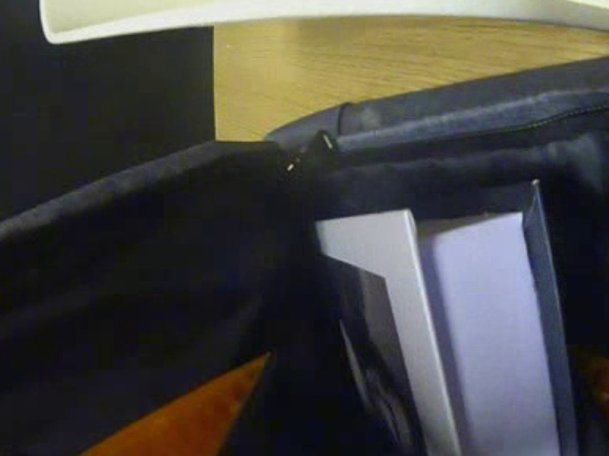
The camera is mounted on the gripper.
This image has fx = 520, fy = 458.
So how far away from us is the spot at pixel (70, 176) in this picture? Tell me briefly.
The depth is 50.2 cm.
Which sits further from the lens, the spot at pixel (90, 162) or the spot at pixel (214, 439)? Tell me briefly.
My answer is the spot at pixel (90, 162).
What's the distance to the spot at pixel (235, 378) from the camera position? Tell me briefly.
That's 14.7 cm.
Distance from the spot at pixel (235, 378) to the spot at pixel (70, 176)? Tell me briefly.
Close to 43.8 cm.
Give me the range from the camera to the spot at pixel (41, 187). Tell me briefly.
Approximately 48.7 cm.
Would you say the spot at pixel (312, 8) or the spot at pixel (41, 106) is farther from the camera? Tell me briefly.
The spot at pixel (41, 106) is more distant.
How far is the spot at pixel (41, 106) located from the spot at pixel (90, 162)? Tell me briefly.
Close to 8.9 cm.
